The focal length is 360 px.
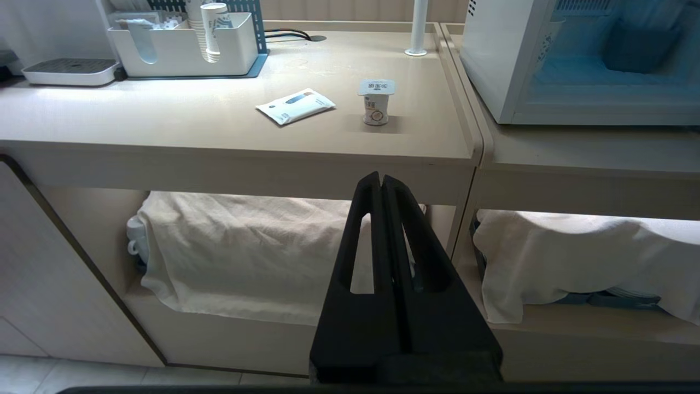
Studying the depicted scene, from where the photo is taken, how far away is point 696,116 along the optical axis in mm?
586

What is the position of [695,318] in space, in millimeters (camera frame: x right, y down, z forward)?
(845, 290, 858)

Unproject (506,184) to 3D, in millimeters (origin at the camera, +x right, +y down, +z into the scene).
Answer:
(256, -25, 576)

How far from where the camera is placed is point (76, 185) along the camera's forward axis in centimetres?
67.1

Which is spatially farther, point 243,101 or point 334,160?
point 243,101

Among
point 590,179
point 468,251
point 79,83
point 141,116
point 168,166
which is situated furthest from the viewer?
point 468,251

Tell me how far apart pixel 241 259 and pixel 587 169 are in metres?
0.773

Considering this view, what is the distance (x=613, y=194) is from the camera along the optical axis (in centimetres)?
56.4

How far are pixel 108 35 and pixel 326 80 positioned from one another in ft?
1.557

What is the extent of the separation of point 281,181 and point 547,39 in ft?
1.756

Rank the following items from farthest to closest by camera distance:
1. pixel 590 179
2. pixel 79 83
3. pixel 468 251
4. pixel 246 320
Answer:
1. pixel 468 251
2. pixel 246 320
3. pixel 79 83
4. pixel 590 179

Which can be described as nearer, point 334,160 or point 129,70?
point 334,160

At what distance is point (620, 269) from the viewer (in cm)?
81.5

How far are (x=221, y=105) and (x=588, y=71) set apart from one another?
0.716 m

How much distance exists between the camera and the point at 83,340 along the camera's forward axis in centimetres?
108.7

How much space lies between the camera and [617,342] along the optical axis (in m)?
0.851

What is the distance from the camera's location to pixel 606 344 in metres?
0.862

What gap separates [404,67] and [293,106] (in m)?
0.321

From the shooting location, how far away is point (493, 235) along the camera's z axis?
2.948 ft

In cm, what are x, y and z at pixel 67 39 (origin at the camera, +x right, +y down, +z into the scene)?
(-65.1, -37.0, 81.4)

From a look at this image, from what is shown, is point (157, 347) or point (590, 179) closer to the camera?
point (590, 179)

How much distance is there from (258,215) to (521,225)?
2.107 feet

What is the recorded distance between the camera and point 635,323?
86.7cm
